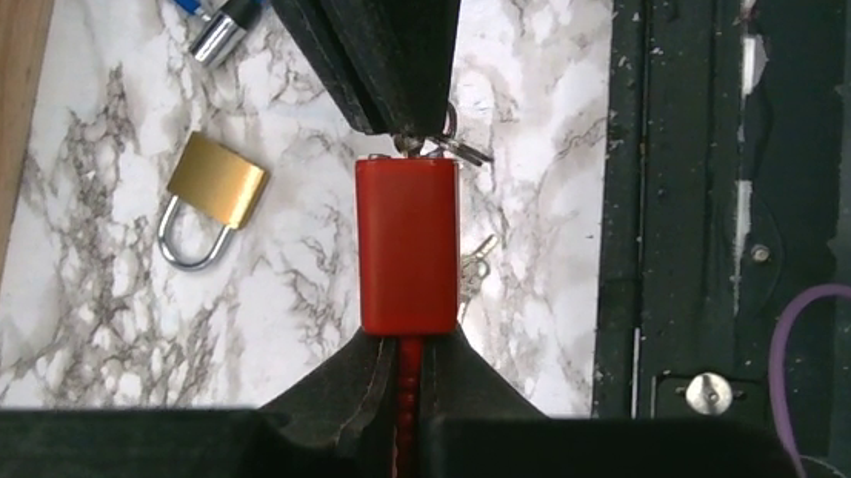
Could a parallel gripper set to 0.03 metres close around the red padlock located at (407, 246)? Yes
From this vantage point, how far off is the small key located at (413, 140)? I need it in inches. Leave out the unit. 4.4
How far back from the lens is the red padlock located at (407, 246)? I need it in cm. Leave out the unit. 10.1
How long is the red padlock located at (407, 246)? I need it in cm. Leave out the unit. 3.0
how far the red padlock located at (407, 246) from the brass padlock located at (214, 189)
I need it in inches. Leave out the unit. 15.1
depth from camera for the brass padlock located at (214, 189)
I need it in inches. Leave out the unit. 17.6
